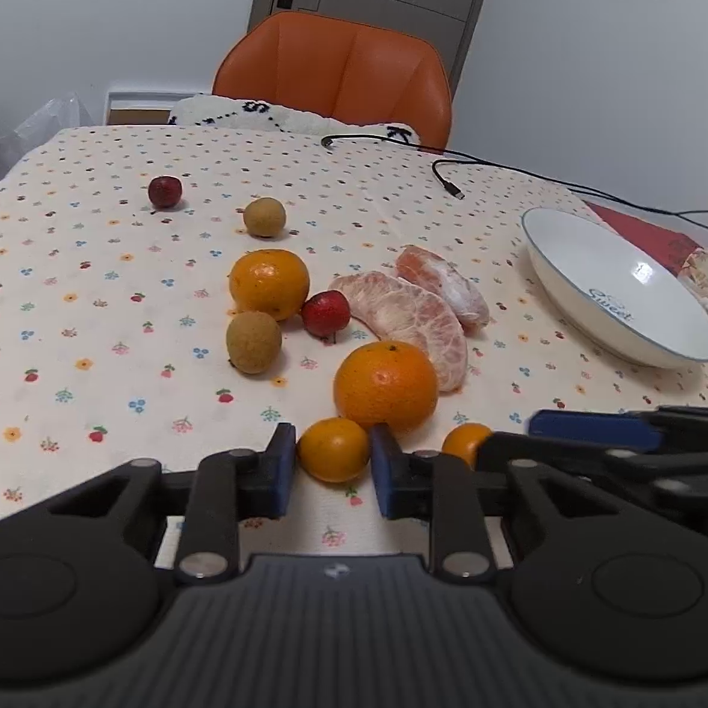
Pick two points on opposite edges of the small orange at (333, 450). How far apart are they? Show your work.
Actual span ≈ 2.5 cm
Opposite edges: (333, 417), (333, 484)
Span in pixels = 484 - 417 = 67 px
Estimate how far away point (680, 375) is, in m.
0.282
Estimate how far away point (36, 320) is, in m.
0.185
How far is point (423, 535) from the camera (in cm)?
15.1
